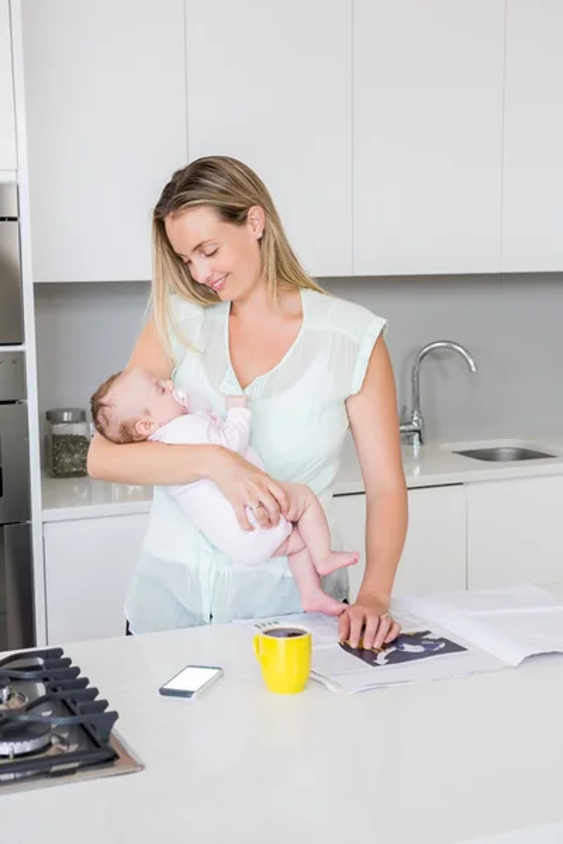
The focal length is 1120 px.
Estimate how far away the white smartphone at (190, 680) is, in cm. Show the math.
Edge pixels: (159, 693), (222, 670)
Actual span across the view ≈ 9.4 cm
Apparent span = √((222 − 159)² + (693 − 670)²) = 67 px
Distance = focal length × actual span ÷ apparent span = 1120 × 9.4 ÷ 67 = 157.1 cm
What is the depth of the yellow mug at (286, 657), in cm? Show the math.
Edge pixels: (281, 626), (281, 694)
Actual span across the view ≈ 9.2 cm
Apparent span = 694 − 626 = 68 px
Distance = focal length × actual span ÷ apparent span = 1120 × 9.2 ÷ 68 = 151.5 cm
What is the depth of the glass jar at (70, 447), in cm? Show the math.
Edge pixels: (67, 407), (67, 478)
Actual span across the view ≈ 21.2 cm
Apparent span = 478 − 407 = 71 px
Distance = focal length × actual span ÷ apparent span = 1120 × 21.2 ÷ 71 = 334.4 cm
